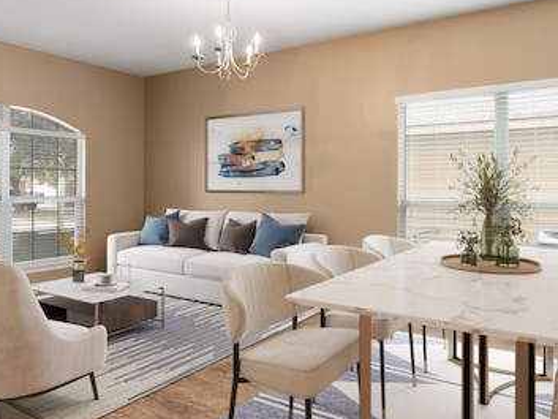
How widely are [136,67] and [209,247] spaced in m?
2.71

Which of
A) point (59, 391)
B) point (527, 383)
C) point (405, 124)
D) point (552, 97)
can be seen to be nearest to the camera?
point (527, 383)

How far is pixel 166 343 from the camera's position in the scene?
3790mm

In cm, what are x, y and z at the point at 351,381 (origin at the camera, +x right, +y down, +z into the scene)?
(48, 112, 311)

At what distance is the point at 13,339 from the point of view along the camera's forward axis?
2.32m

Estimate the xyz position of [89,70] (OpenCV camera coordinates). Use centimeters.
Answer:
(-250, -184, 610)

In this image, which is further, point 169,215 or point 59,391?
point 169,215

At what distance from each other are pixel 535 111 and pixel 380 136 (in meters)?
1.46

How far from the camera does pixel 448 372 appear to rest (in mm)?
3269

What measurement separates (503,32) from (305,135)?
227cm

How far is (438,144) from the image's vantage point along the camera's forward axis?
4672mm

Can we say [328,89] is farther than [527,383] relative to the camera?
Yes

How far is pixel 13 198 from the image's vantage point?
5477 millimetres

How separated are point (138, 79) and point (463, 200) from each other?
190 inches

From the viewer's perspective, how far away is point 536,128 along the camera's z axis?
13.7ft

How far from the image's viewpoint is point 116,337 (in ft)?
12.8

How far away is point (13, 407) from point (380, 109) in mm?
4031

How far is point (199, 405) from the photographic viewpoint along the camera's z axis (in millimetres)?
2798

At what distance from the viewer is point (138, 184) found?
6.90 metres

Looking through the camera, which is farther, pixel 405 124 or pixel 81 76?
pixel 81 76

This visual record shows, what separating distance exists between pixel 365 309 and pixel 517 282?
2.86 feet

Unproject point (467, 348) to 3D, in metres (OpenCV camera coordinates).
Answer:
(0.83, 0.61, 2.10)

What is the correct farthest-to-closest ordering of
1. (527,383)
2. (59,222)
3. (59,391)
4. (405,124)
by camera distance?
(59,222) → (405,124) → (59,391) → (527,383)
